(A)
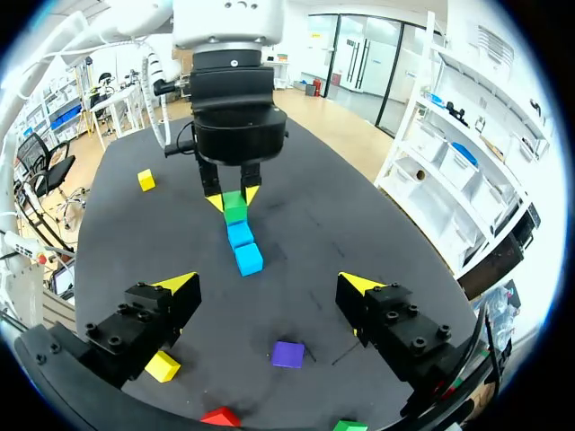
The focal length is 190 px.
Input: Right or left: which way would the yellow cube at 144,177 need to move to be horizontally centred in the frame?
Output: right
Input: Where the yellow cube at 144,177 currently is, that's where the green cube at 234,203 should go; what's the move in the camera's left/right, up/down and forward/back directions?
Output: left 8.4 inches, then up 2.3 inches, then forward 2.7 inches
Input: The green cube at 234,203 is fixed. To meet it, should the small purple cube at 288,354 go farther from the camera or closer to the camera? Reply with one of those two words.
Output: farther
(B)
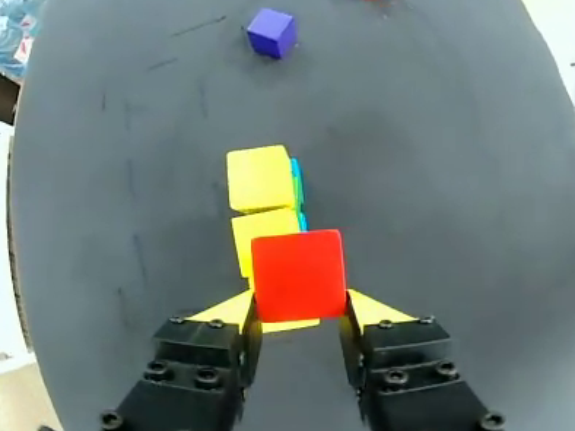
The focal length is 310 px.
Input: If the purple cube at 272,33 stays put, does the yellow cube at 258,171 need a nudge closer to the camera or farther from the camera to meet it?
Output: farther
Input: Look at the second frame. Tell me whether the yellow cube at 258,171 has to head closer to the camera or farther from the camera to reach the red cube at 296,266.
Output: closer
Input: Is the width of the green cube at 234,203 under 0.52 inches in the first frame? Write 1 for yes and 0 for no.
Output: 0
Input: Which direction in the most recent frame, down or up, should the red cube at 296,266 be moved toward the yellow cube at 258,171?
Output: up
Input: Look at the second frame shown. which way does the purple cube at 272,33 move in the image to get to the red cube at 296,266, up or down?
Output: down
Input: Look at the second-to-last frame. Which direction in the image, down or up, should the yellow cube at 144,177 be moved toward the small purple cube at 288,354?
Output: down
